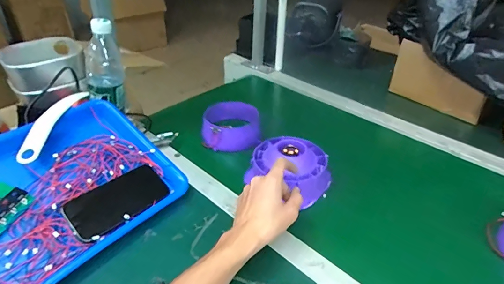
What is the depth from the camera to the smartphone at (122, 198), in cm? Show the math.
Opposite edges: (72, 226), (159, 176)
Physical size across the view ~ 15.4 cm
Apparent size = sqrt((159 - 72)**2 + (226 - 176)**2) = 100 px
Focal length ~ 340 px
Distance = focal length * physical size / apparent size = 340 * 15.4 / 100 = 52.4 cm
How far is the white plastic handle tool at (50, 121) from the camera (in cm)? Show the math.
Opposite edges: (79, 92), (20, 164)
Physical size across the view ~ 15.6 cm
Apparent size = sqrt((79 - 20)**2 + (164 - 92)**2) = 93 px
Distance = focal length * physical size / apparent size = 340 * 15.6 / 93 = 57.0 cm
